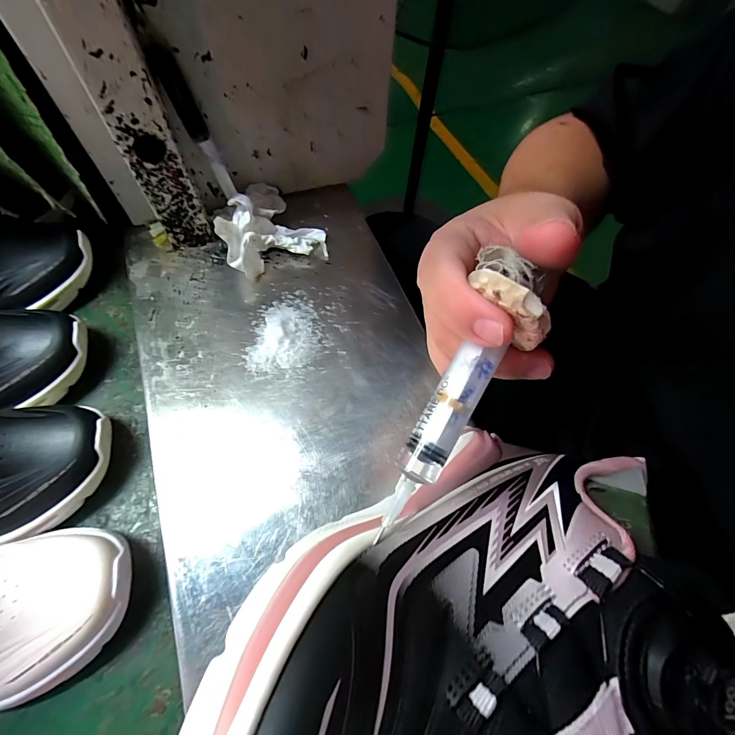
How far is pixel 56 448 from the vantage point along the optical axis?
253mm

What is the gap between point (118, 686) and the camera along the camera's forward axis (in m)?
0.231

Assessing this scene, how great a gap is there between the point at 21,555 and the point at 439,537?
25.5cm

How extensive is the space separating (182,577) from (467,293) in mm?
245

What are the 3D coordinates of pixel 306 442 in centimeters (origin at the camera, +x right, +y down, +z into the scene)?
(-4.6, 5.7, 27.5)

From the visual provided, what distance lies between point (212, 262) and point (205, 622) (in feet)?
0.958

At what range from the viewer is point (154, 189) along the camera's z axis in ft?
0.995

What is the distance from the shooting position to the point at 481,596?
0.401 feet

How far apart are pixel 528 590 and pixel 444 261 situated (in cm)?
12.0

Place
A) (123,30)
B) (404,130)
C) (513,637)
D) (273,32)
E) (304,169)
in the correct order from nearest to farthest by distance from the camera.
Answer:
(513,637) < (123,30) < (273,32) < (304,169) < (404,130)

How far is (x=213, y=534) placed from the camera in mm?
245

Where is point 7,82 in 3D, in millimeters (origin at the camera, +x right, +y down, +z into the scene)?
(-245, -194, 249)

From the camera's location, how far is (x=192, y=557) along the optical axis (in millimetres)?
239

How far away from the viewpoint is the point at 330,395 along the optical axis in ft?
0.969

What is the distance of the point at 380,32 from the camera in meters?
0.305

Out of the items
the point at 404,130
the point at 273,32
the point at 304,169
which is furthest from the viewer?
the point at 404,130

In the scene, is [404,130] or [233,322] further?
[404,130]

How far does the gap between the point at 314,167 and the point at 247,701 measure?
1.357 ft

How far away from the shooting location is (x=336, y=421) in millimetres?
286

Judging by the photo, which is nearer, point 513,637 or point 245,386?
point 513,637

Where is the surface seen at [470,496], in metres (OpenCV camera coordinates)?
(0.046, 0.057, 0.161)

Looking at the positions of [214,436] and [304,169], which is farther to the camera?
[304,169]

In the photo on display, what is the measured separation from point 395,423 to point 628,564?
0.177 m
